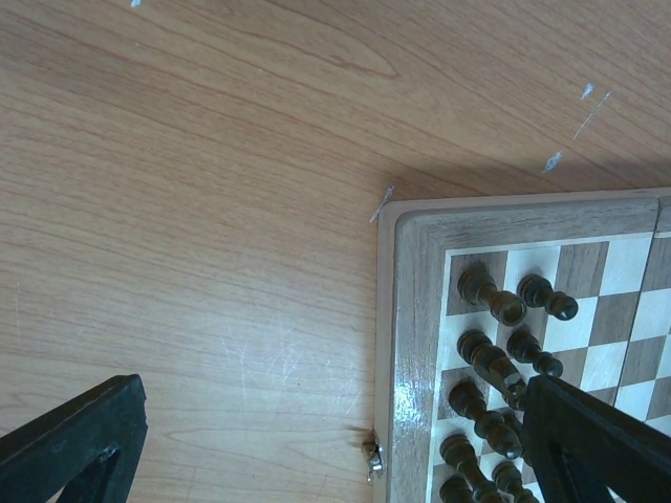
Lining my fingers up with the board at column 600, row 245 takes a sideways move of 135 millimeters right.
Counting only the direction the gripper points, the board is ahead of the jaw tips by 118 millimeters.
